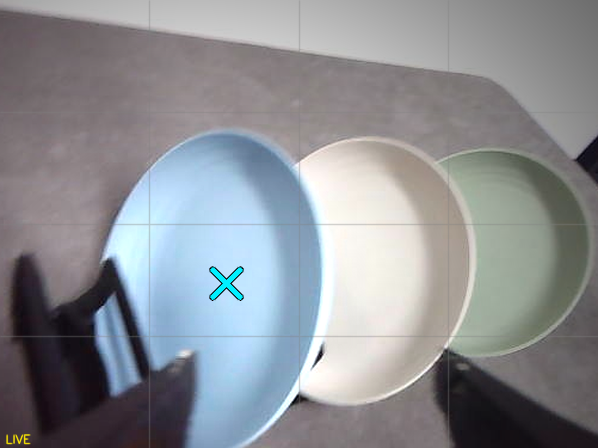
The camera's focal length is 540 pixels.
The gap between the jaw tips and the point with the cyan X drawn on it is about 23.3 centimeters.
